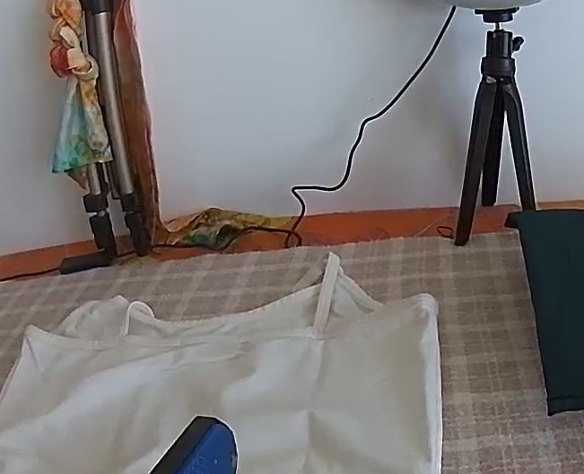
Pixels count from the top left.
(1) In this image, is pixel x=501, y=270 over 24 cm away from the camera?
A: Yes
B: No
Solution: A
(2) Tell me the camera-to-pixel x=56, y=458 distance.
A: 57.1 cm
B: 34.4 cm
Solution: B
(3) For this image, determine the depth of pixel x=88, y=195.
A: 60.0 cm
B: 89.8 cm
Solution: A
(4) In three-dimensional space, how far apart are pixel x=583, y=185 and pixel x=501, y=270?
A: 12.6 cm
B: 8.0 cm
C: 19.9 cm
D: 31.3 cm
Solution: C
